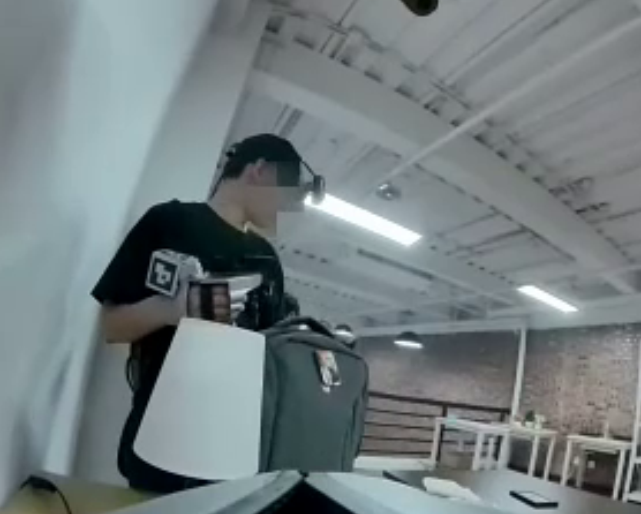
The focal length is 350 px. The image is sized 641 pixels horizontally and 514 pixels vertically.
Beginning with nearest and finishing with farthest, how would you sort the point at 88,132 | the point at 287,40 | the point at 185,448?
the point at 185,448 < the point at 88,132 < the point at 287,40

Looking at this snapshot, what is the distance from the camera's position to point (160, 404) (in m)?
0.35

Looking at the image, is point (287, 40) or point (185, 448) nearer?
point (185, 448)

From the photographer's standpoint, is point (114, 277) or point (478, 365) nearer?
point (114, 277)

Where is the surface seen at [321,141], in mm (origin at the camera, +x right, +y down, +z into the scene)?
(16, -1023, 3061)

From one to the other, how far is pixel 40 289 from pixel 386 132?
7.056ft

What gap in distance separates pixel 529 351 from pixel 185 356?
5.88m

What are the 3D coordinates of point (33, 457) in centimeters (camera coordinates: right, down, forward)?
(-61.5, 41.3, 52.7)

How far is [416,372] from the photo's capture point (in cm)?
534.2

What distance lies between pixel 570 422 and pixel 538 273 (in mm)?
2218

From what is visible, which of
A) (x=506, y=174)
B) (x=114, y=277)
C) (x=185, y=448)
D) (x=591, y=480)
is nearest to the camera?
(x=185, y=448)

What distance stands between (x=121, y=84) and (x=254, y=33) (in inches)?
54.26

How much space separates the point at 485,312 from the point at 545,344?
3.626ft

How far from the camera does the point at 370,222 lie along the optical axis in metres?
3.07

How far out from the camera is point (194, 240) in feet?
2.73

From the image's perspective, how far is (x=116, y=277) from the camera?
745 mm

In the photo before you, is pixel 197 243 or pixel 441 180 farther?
pixel 441 180

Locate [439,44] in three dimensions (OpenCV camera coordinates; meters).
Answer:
(0.708, -1.273, 1.922)

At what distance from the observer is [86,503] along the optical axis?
48.6 cm

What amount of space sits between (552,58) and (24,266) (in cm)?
255.7

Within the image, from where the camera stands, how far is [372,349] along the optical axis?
593.1 cm

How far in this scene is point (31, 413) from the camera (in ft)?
1.65

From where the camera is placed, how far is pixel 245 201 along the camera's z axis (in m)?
0.94
